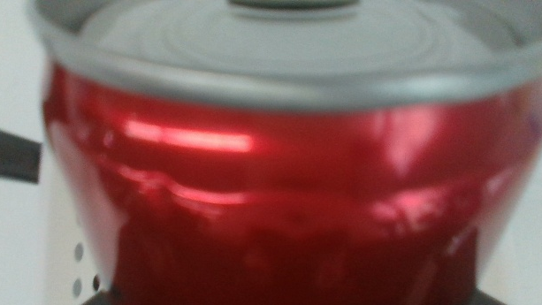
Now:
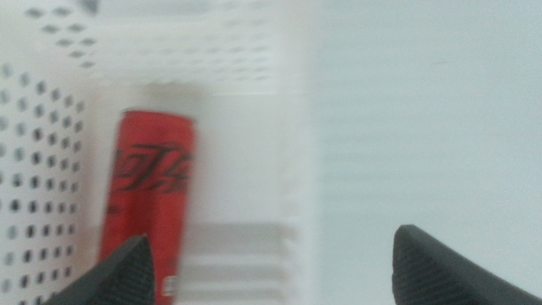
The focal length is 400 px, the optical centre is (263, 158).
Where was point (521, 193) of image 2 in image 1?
out of view
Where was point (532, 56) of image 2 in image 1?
out of view
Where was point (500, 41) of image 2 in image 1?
out of view
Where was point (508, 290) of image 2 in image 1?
on the gripper
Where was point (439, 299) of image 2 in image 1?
on the gripper
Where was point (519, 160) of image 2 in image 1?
out of view
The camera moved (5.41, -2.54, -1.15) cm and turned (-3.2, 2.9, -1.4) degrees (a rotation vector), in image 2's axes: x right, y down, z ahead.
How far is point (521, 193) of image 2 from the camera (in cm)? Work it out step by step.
Same point in image 1: out of view, so can't triangulate
Depth: about 32.8 cm
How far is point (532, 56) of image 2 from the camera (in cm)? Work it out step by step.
Same point in image 1: out of view, so can't triangulate
Depth: about 34.9 cm
